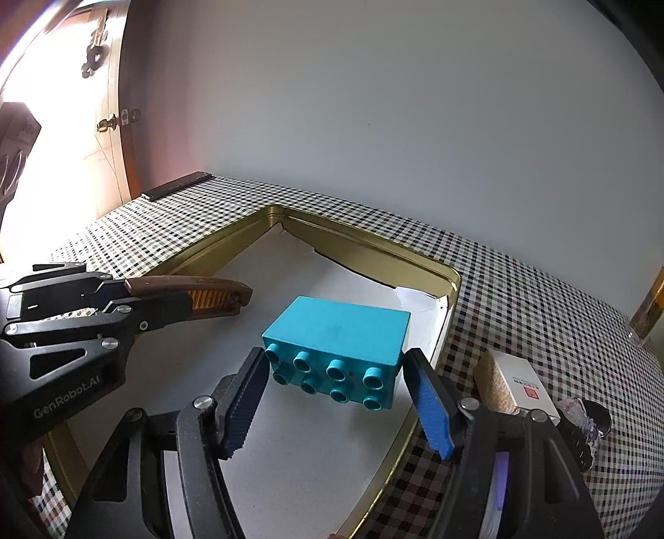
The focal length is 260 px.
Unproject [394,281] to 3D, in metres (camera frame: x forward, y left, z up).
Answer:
(0.228, -0.054, 0.003)

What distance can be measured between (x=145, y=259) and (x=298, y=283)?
200 millimetres

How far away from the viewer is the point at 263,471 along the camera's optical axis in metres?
0.106

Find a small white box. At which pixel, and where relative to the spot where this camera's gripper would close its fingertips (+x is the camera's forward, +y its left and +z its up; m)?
[519,386], offset (-0.013, -0.110, -0.025)

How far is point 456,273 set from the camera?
0.184 metres

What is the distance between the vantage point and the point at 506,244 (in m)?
0.330

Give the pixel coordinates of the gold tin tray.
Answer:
[450, 286]

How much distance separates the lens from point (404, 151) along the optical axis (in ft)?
1.106

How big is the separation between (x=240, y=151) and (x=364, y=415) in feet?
1.780

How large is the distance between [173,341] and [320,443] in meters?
0.129

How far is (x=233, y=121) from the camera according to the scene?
436 mm

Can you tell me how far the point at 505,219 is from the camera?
0.313 m

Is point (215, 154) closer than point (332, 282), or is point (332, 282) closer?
point (332, 282)

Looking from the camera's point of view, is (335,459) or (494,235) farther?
(494,235)

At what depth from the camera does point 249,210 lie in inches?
14.01

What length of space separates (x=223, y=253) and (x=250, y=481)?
7.27 inches

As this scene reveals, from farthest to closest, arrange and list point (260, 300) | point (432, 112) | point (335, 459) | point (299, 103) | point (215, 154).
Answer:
point (215, 154)
point (299, 103)
point (432, 112)
point (260, 300)
point (335, 459)

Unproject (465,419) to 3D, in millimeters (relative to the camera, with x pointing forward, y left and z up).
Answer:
(64, -41, -42)

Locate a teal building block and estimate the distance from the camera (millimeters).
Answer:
(338,348), 100 millimeters

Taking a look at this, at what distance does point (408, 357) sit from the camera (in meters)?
0.107
